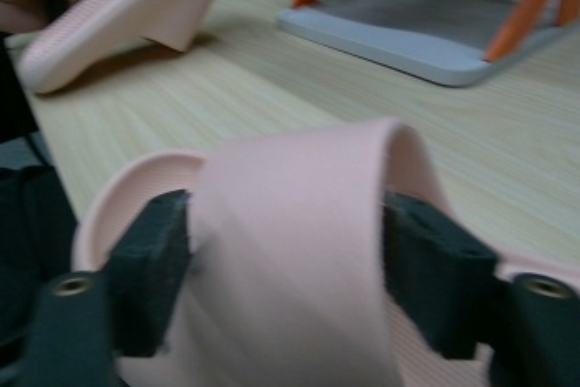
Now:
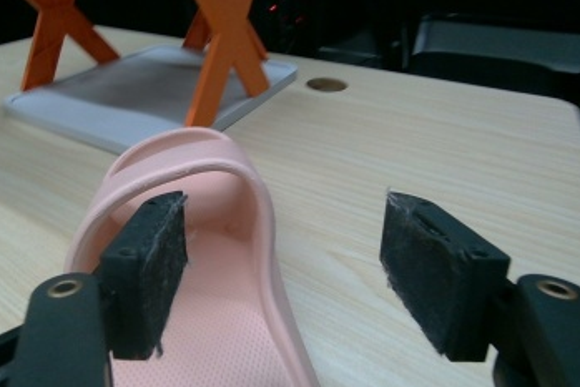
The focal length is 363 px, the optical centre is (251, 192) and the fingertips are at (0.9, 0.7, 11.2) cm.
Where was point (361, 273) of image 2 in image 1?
out of view
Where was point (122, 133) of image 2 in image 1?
[406, 50]
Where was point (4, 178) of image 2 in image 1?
[295, 79]
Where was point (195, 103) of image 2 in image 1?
[505, 28]
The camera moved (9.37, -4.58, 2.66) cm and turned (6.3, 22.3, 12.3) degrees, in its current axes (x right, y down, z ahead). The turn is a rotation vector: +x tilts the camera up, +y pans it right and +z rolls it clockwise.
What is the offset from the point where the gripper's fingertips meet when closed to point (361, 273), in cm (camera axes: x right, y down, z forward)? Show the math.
Same point in image 1: out of view, so can't triangulate
Estimated depth ≈ 20.2 cm
Right of the camera = (x - centre x) · depth / focal length = (361 - 251) · 20.2 / 363 = 6.1 cm
Down from the camera = (y - centre y) · depth / focal length = (273 - 192) · 20.2 / 363 = 4.5 cm
Offset = (right, down, depth) - fingertips = (6.1, 4.5, 20.2) - (0.9, 0.7, 11.2) = (5.2, 3.8, 9.0) cm
Between the fingers? no
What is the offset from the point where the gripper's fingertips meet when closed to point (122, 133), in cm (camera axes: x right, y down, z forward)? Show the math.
Same point in image 1: (406, 50)
Lens distortion: small
With the camera's turn undone = (406, 50) rotated by (-6.3, -22.3, -12.3) degrees = (229, 90)
Shift in x = 229 - 122 = 107 px
Pixels from centre = 229 - 251 = -22 px
Depth = (focal length · move right - pixels from centre · move ahead) / shift = (363 · 9.37 - (-22) · 2.66) / 107 = (3401.31 - (-58.52)) / 107 = 3459.83 / 107 = 32.3 cm
Right of the camera = (x - centre x) · depth / focal length = (122 - 251) · 32.3 / 363 = -11.5 cm
Down from the camera = (y - centre y) · depth / focal length = (133 - 192) · 32.3 / 363 = -5.2 cm
Offset = (right, down, depth) - fingertips = (-11.5, -5.2, 32.3) - (0.9, 0.7, 11.2) = (-12.4, -5.9, 21.1) cm
Between the fingers? no
